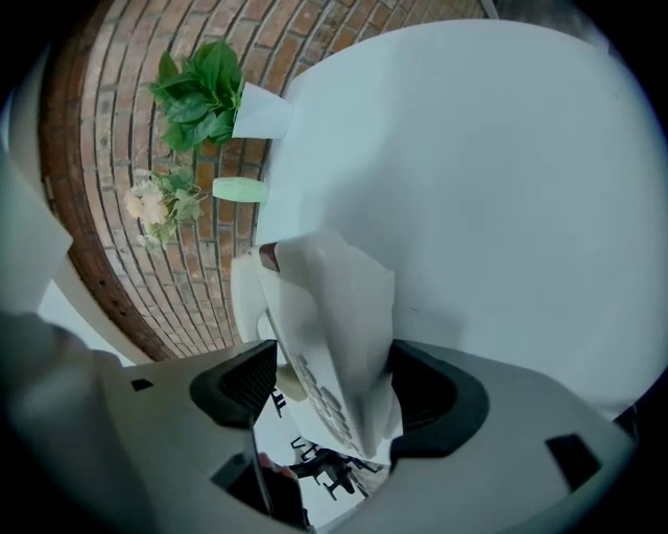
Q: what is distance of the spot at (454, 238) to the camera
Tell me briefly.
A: The scene depth at the spot at (454, 238) is 6.8 cm.
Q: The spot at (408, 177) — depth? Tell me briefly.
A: The depth of the spot at (408, 177) is 8.4 cm.
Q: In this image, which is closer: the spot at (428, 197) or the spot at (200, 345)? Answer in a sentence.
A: When the spot at (428, 197) and the spot at (200, 345) are compared by distance to the camera, the closer is the spot at (428, 197).
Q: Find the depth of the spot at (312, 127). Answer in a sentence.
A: The distance from the camera to the spot at (312, 127) is 16.9 cm.
